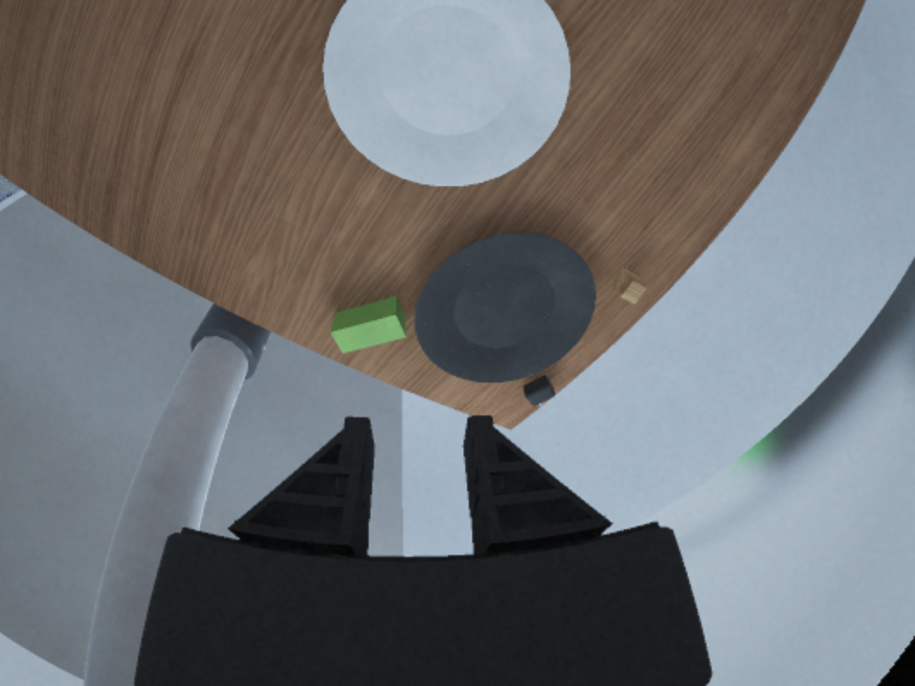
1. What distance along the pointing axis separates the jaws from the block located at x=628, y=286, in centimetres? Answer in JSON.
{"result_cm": 22.3}
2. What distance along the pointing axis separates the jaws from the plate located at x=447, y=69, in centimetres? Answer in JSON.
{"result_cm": 24.1}
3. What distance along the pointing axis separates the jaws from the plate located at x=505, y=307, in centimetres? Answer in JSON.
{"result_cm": 24.2}
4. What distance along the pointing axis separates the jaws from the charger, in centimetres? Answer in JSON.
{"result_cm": 22.7}
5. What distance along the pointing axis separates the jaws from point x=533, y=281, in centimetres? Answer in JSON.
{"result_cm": 24.3}
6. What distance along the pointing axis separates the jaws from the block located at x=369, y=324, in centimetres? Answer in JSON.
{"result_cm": 21.1}
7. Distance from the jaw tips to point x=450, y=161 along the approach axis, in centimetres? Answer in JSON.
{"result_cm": 23.3}
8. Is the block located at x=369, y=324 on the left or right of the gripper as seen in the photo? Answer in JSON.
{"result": "left"}
